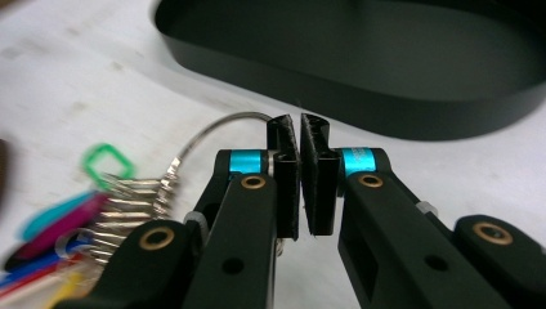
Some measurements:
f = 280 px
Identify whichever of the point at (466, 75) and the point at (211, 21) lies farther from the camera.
the point at (211, 21)

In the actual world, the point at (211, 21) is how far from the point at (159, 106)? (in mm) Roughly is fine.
109 millimeters

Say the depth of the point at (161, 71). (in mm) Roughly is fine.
232 millimeters

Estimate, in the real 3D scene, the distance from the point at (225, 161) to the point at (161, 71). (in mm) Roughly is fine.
175 millimeters

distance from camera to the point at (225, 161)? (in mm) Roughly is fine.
92 millimeters

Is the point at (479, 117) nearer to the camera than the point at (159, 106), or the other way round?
the point at (479, 117)

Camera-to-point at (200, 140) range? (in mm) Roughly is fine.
178 millimeters

